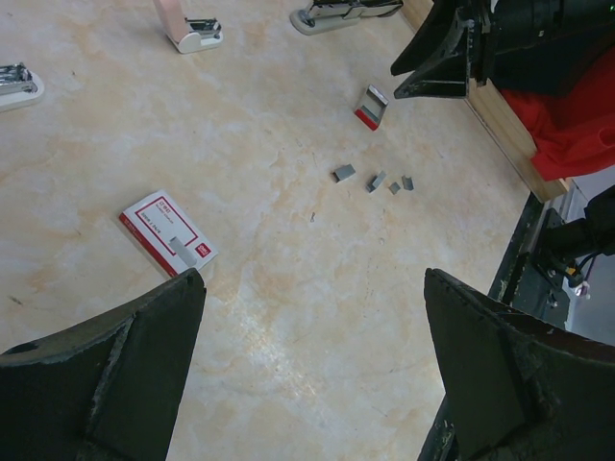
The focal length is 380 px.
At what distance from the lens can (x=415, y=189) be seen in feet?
1.679

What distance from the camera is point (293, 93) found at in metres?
0.446

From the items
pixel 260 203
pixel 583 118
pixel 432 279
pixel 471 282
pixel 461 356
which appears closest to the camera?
pixel 461 356

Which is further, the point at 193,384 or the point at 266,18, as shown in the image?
the point at 266,18

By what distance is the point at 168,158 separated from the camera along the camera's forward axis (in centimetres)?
32.2

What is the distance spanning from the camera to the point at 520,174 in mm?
729

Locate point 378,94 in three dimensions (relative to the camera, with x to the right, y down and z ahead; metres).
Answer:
(0.095, -0.197, 0.539)

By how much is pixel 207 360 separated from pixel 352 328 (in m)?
0.145

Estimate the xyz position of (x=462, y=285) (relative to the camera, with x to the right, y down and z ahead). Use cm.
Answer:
(4.9, 1.8, 12.1)

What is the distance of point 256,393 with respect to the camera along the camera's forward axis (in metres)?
0.289

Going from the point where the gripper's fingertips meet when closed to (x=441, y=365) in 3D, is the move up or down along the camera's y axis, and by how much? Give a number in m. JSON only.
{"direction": "down", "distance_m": 0.027}

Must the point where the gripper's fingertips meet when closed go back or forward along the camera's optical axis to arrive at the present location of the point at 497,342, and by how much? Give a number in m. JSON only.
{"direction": "back", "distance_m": 0.061}

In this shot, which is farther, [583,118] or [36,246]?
[583,118]

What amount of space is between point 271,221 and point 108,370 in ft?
0.917

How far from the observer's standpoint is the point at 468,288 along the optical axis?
118 mm

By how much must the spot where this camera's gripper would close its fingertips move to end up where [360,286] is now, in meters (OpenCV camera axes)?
(0.049, 0.038, 0.240)

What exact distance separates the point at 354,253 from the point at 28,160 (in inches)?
11.48

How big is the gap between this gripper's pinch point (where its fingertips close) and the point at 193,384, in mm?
171

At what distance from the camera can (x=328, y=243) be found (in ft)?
1.270

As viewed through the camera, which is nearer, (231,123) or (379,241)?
(231,123)

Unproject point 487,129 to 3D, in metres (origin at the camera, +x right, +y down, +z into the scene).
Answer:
(0.339, -0.197, 0.722)

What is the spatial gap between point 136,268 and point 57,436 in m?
0.222

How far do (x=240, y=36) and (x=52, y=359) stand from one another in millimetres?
443

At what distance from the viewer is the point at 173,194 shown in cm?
31.2

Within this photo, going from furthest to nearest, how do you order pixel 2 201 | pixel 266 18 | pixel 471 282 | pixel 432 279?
pixel 471 282, pixel 266 18, pixel 2 201, pixel 432 279

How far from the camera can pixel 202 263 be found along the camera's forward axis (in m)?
0.291

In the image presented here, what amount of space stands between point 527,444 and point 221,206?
0.960 ft
